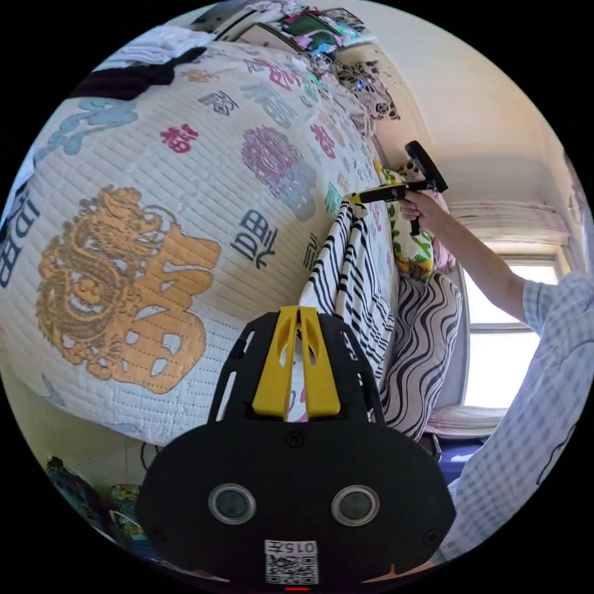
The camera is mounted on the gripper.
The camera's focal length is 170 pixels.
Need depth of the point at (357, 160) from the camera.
593 millimeters
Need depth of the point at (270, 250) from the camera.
230 millimeters
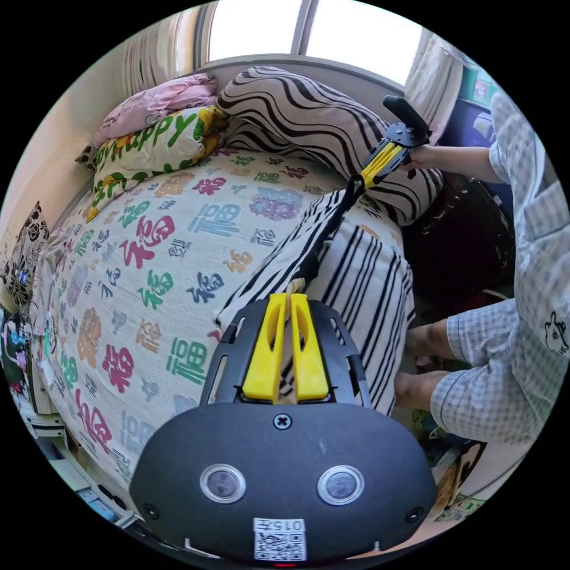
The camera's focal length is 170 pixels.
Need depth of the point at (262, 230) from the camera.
447 millimeters
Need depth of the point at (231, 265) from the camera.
395 millimeters
